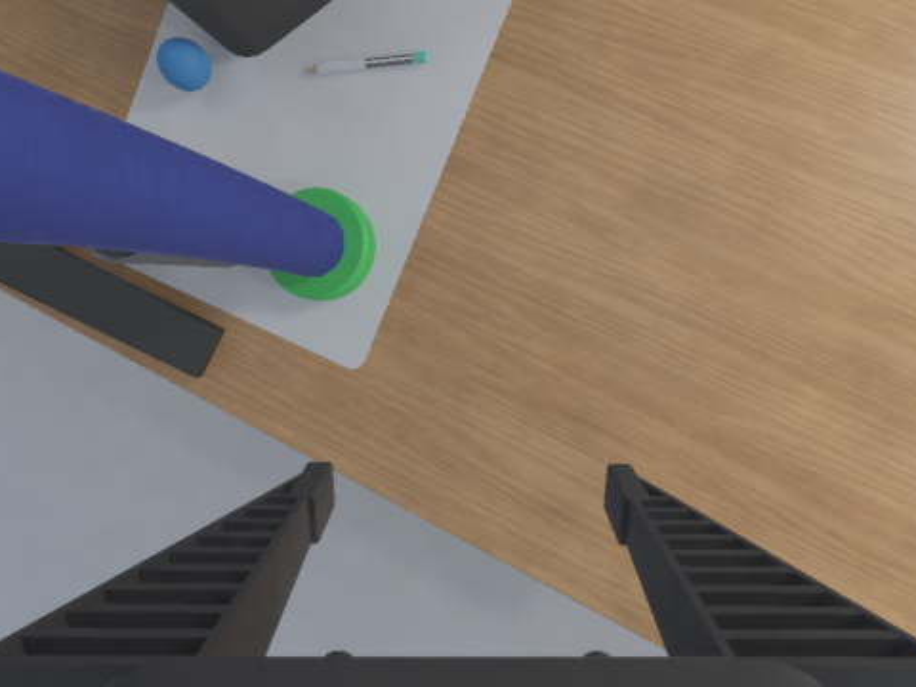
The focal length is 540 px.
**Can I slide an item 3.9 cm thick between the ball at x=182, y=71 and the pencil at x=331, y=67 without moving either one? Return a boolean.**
true

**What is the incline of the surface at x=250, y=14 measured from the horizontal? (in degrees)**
about 90 degrees

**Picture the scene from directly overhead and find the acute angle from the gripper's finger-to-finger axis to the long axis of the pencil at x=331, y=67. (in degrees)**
about 2 degrees

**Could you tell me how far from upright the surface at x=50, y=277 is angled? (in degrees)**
about 75 degrees

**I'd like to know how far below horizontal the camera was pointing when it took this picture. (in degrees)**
about 78 degrees

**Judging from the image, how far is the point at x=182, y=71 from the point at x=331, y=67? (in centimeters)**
about 11.7 cm

